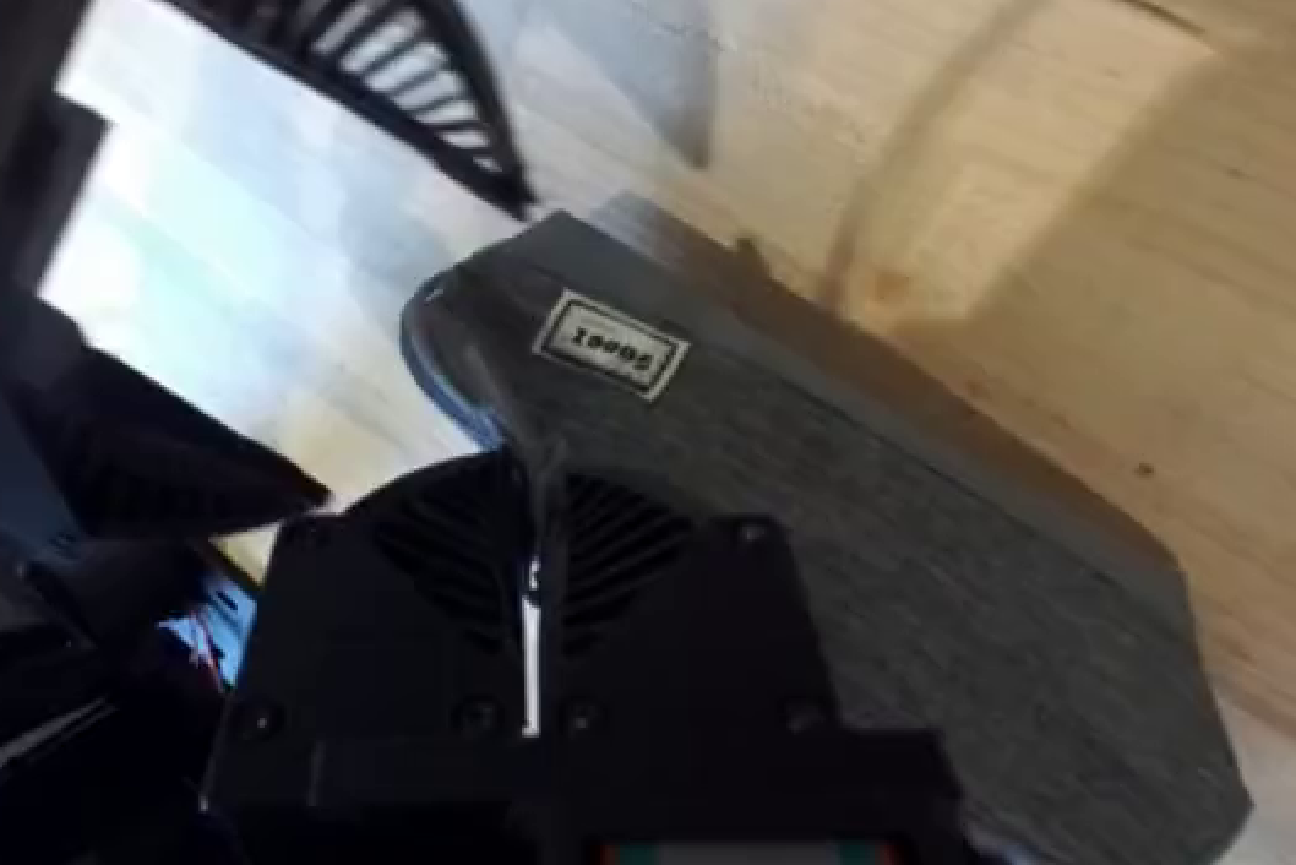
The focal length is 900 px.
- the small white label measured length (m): 0.034
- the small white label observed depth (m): 0.224
